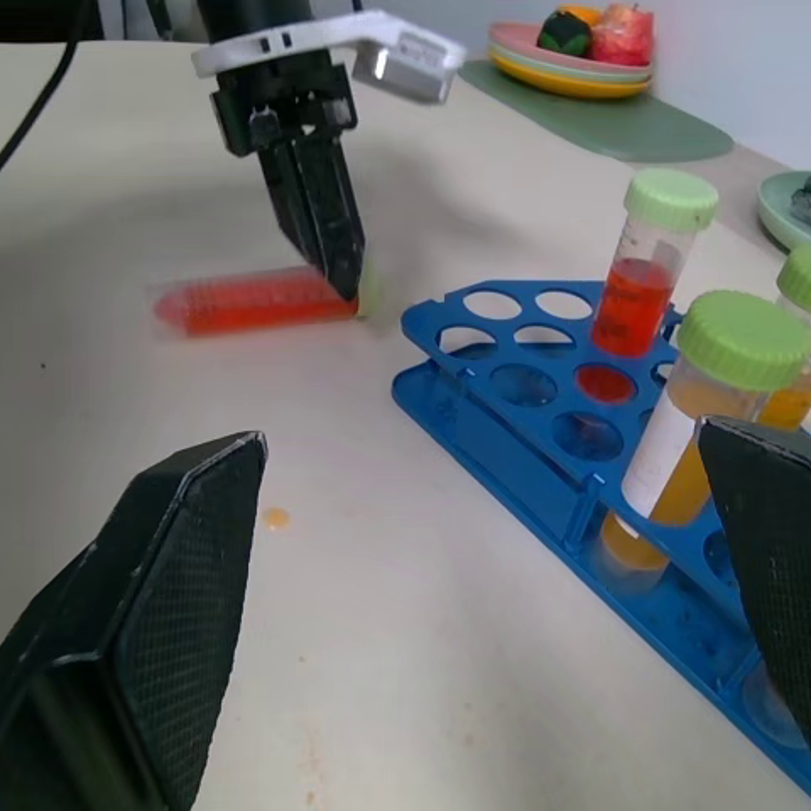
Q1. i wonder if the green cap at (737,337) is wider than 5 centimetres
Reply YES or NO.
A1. NO

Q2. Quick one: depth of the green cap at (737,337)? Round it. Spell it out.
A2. Eighteen centimetres

